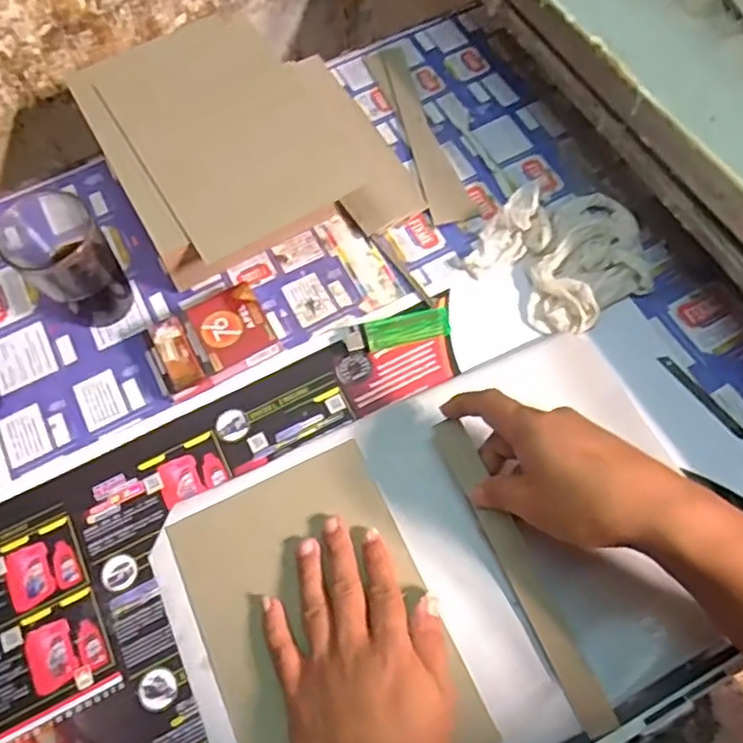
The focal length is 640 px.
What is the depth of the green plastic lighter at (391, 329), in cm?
49.3
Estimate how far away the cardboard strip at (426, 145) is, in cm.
57.7
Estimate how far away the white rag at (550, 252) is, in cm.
50.4
